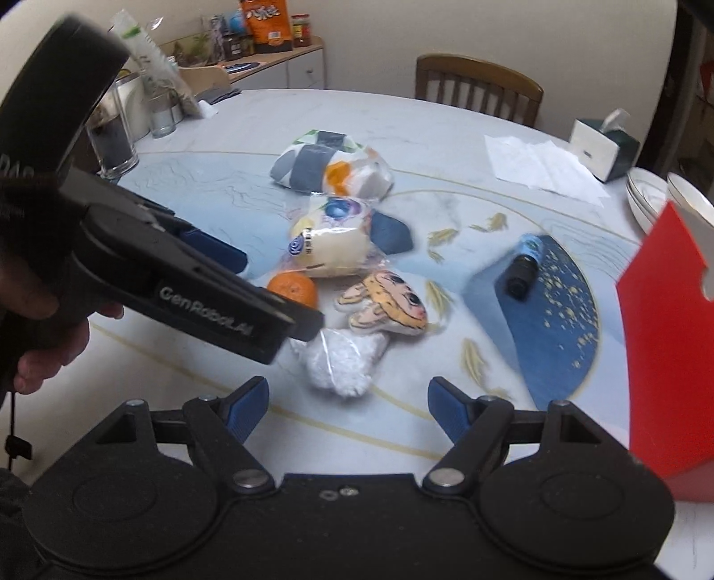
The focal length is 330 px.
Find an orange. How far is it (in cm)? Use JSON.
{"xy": [296, 287], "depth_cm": 20.7}
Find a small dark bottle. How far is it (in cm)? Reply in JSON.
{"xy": [521, 272], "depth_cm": 23.0}
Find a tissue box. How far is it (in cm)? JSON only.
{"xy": [608, 154], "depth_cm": 34.8}
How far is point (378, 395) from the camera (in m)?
0.19
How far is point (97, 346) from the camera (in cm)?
20.9
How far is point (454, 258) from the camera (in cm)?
26.7
